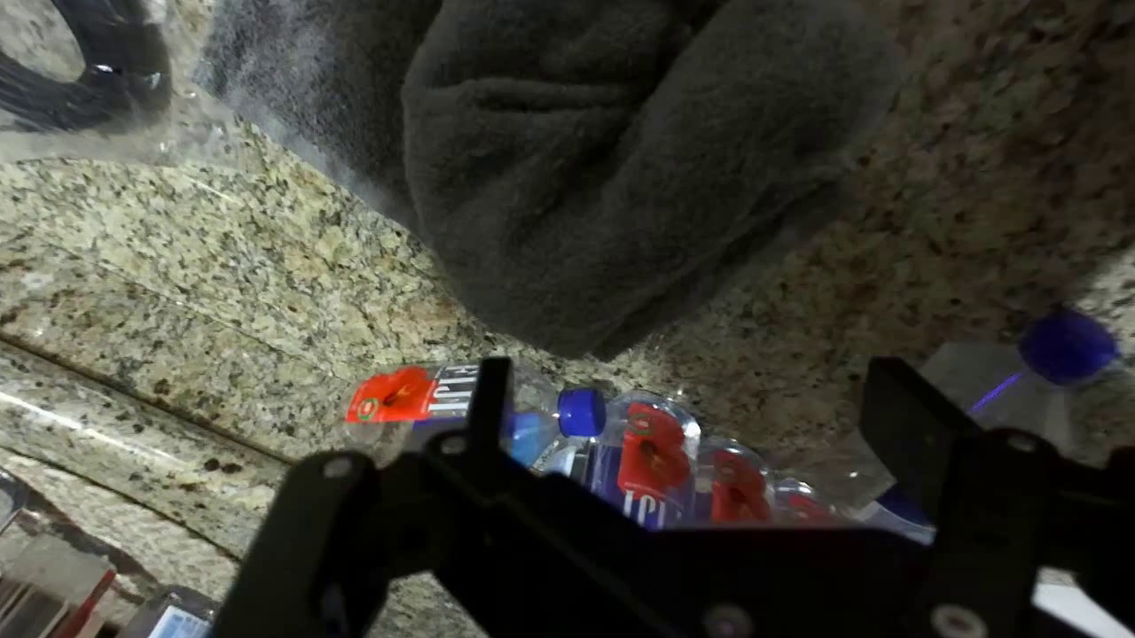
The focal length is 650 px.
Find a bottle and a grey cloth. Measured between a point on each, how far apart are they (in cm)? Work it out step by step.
Bottle: at (644, 455), depth ≈ 39.5 cm
Grey cloth: at (597, 140), depth ≈ 22.1 cm
Difference in the image plane ≈ 14.8 cm
Depth difference = 39.5 − 22.1 = 17.4 cm
Straight-line distance = √(difference in the image plane² + depth difference²) = √(14.8² + 17.4²) = 22.8 cm
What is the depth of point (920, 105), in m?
0.268
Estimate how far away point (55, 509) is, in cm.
48.5
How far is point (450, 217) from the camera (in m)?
0.229
